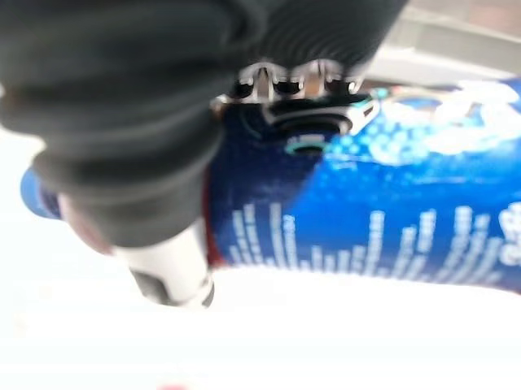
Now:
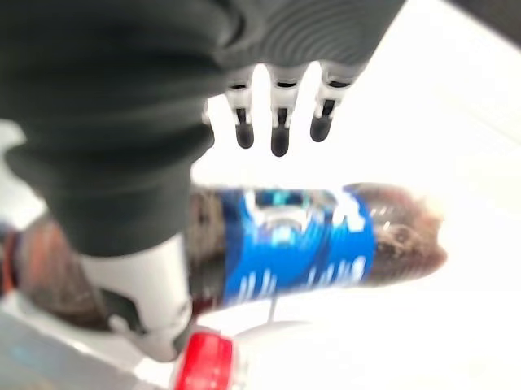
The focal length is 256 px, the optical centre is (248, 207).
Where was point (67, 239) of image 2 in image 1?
moved
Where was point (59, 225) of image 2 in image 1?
moved
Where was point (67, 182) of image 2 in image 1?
moved
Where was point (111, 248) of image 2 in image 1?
moved
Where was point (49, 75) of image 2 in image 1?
on the gripper
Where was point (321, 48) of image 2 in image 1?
on the gripper
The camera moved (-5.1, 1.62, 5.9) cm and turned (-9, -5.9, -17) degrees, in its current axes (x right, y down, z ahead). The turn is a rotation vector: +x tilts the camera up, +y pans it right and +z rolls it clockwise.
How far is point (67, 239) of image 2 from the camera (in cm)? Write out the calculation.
Match in image 1: it moved, so can't triangulate
Depth by eye ≈ 6.7 cm
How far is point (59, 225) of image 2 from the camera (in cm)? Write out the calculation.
Match in image 1: it moved, so can't triangulate
Depth by eye ≈ 6.4 cm
